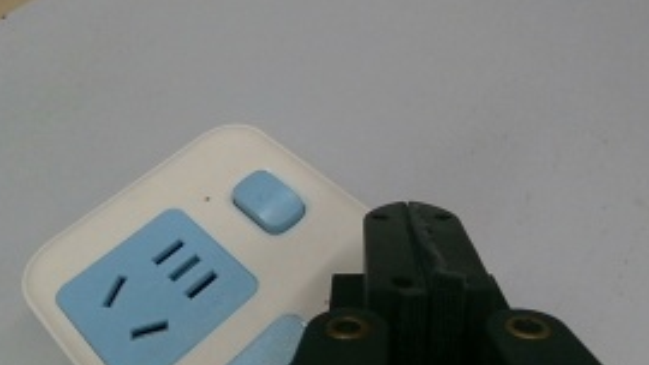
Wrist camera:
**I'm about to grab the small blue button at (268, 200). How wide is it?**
1.1 centimeters.

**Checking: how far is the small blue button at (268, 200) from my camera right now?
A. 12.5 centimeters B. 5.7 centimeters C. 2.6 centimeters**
A. 12.5 centimeters

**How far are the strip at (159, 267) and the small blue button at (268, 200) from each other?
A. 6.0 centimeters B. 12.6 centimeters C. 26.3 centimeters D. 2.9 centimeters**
D. 2.9 centimeters

